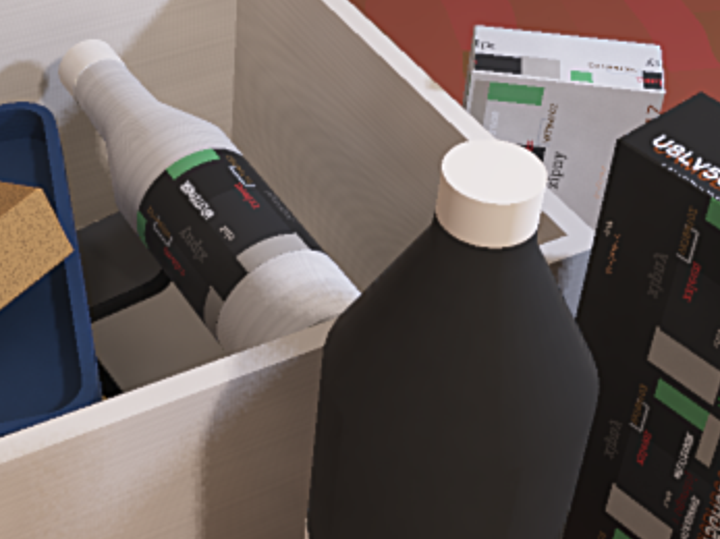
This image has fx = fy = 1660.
Operator: Please tell me whether the spot at [198, 137] or the bottle at [436, 502] is farther from the camera.
Robot: The spot at [198, 137]
Operator: How far is the spot at [77, 112] from where the picture was taken? Use metres. A rough figure will do.
Robot: Approx. 0.87 m
Operator: Can you tell how far the spot at [162, 488] is from the camera? Use metres. A rough figure will do.
Robot: Approx. 0.62 m
Operator: Give the depth of the spot at [536, 152] relative to the camera. Use metres. A rough figure will do.
Robot: Approx. 0.77 m
Operator: At what distance from the camera does the spot at [152, 81] appear? Use metres. A rough figure will do.
Robot: Approx. 0.88 m
